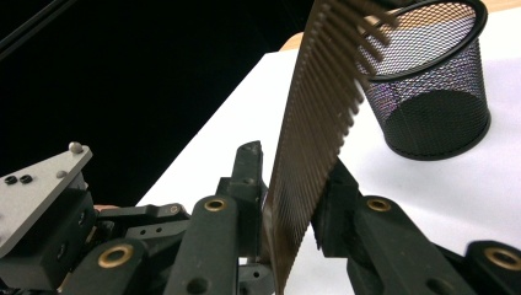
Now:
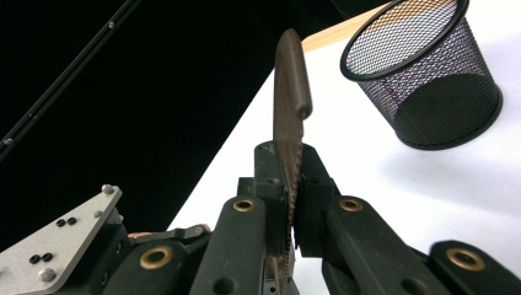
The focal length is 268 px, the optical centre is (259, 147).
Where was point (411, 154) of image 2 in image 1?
[399, 161]
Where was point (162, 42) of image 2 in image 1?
[141, 14]
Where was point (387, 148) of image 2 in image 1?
[374, 152]
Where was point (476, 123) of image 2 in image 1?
[466, 139]
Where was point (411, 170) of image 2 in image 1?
[398, 177]
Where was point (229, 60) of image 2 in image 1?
[209, 46]
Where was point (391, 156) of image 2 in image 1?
[378, 161]
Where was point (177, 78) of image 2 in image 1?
[153, 55]
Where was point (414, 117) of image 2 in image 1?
[412, 125]
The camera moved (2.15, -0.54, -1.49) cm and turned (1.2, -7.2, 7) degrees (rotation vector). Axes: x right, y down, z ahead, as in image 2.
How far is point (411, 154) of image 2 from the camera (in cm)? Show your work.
Same point in image 1: (399, 161)
Lens distortion: small
Without the rotation = (399, 161) rotated by (-1.2, 7.2, -7) degrees = (446, 147)
Parallax in x = 446 - 411 = 35 px
Pixels from centre = 446 - 259 = 187 px
Depth = (focal length * move right - pixels from centre * move ahead) / parallax = (268 * 2.15 - 187 * (-1.49)) / 35 = (576.2 - (-278.63)) / 35 = 854.83 / 35 = 24.4 cm
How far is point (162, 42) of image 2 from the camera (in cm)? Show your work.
Same point in image 1: (141, 14)
Lens distortion: small
Without the rotation = (141, 14) rotated by (-1.2, 7.2, -7) degrees = (166, 40)
Parallax in x = 166 - 162 = 4 px, too small to triangulate
Depth ≈ 114.1 cm
